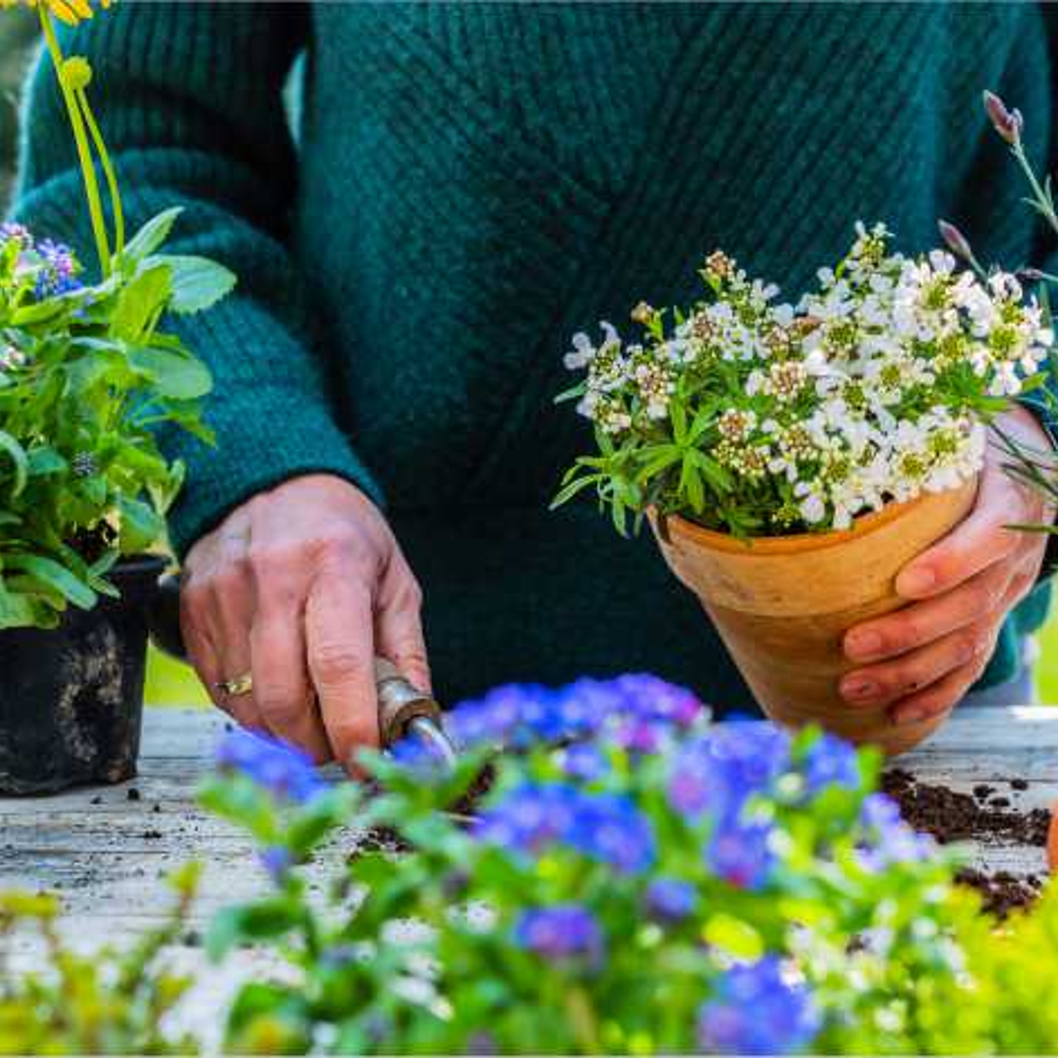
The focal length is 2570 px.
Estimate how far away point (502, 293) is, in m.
1.233
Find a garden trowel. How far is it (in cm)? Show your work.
Position in the image: (391, 683)
Opposite edges: (149, 607), (452, 742)
Size in the image = √((452 - 149)² + (742 - 607)²) = 332 px
Physical size ≈ 13.0 cm
Depth = focal length · physical size / size in the image = 2570 · 13.0 / 332 = 100.6 cm
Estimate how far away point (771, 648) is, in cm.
100.6
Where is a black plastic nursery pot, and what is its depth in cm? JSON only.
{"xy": [68, 695], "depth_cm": 102.8}
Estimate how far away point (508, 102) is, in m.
1.206
